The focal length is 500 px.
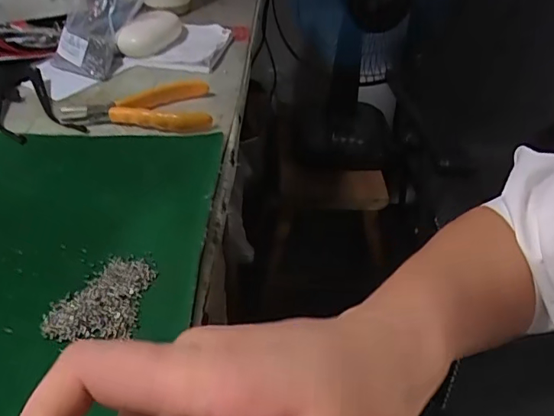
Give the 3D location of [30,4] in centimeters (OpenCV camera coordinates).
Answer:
(-32.0, -26.5, 65.0)

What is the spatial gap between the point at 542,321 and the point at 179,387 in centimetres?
26.6

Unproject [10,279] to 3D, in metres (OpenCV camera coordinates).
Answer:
(-0.177, 0.047, 0.330)

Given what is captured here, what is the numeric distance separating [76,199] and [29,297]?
97 millimetres

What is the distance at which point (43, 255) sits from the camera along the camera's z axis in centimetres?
34.7

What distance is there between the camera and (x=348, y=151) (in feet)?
3.550

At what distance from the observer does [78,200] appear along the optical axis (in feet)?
1.289

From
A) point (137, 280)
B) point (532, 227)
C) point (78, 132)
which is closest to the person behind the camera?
point (532, 227)

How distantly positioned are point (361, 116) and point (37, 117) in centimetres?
96.8

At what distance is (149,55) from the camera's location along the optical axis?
0.597 meters

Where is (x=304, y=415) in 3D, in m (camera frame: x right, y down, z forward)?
(0.008, 0.061, 0.147)

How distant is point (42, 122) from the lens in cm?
48.4

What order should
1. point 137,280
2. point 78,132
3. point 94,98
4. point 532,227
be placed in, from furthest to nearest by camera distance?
point 94,98 > point 78,132 > point 137,280 > point 532,227

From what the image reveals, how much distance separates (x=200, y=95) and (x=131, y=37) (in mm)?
128

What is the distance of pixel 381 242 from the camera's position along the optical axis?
123.3 centimetres

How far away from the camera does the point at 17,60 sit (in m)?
0.573

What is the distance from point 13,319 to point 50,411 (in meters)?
0.187

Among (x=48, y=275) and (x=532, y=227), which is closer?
(x=532, y=227)

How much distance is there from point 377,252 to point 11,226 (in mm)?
1004

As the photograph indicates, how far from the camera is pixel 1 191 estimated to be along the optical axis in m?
0.398

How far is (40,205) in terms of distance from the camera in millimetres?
389

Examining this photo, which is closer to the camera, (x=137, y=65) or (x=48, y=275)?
(x=48, y=275)

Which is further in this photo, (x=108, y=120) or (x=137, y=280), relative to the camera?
(x=108, y=120)
